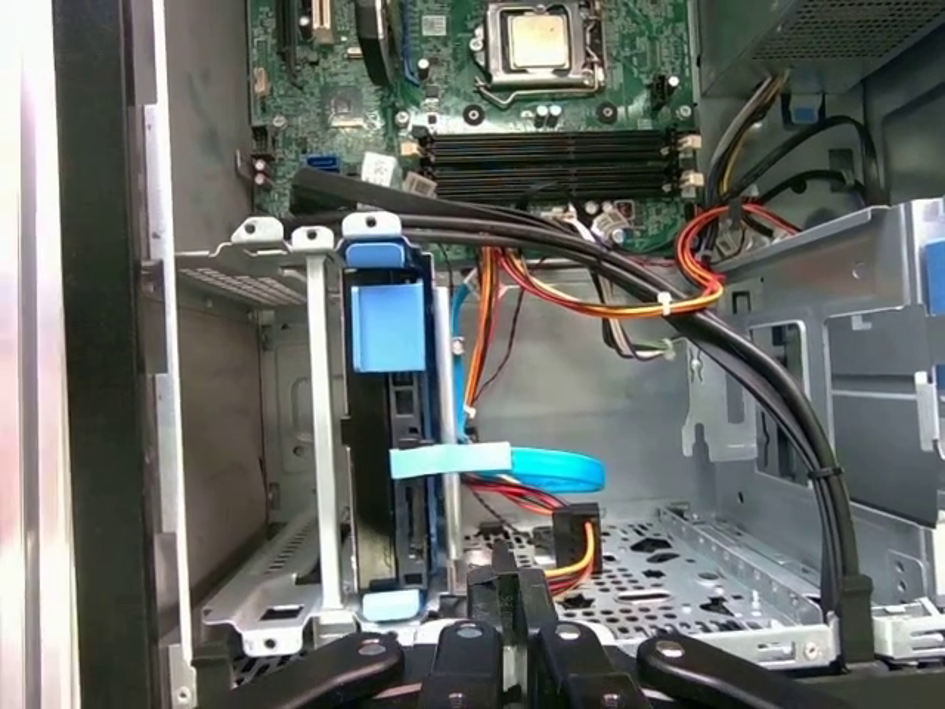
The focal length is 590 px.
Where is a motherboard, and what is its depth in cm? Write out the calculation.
Location: (533, 104)
Endpoints: (253, 127), (694, 127)
Span in pixels = 694 - 253 = 441 px
True span ≈ 24.3 cm
Depth = focal length * true span / span in pixels = 590 * 24.3 / 441 = 32.5 cm
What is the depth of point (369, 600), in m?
0.170
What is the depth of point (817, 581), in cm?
22.9
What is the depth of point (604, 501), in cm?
33.8
